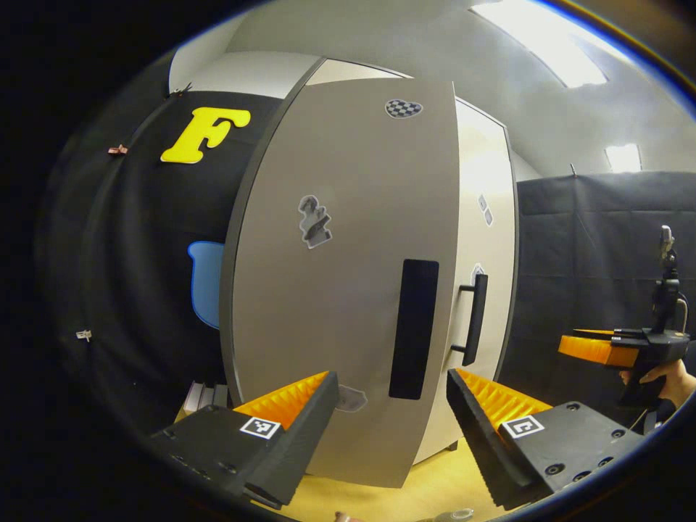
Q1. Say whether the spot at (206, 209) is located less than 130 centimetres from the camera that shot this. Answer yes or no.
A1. Yes

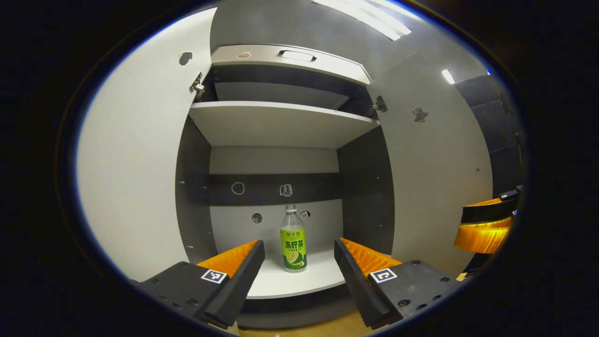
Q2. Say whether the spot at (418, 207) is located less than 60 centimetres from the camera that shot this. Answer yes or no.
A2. Yes

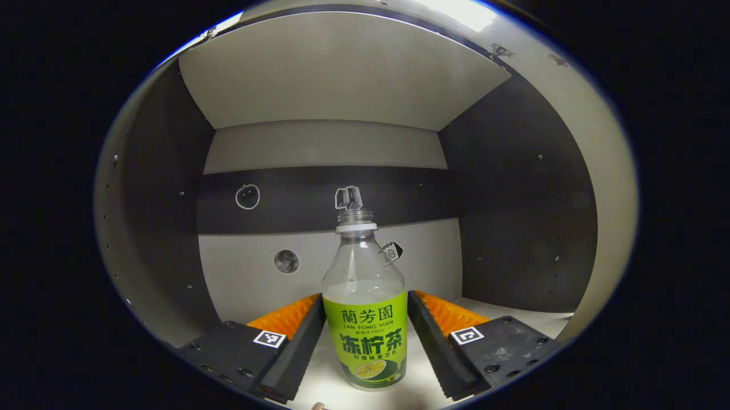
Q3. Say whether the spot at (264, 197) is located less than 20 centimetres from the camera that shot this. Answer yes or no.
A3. No

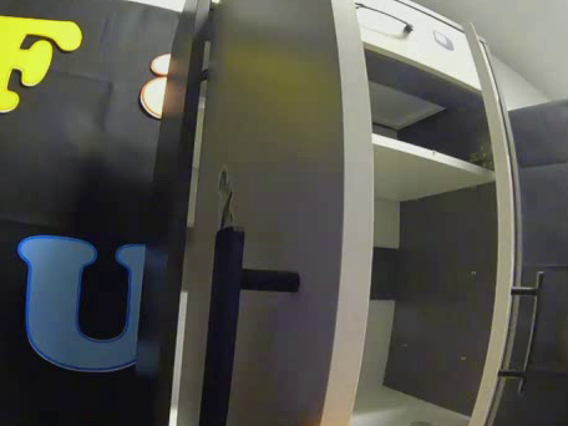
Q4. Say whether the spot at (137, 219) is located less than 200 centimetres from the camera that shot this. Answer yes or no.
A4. Yes

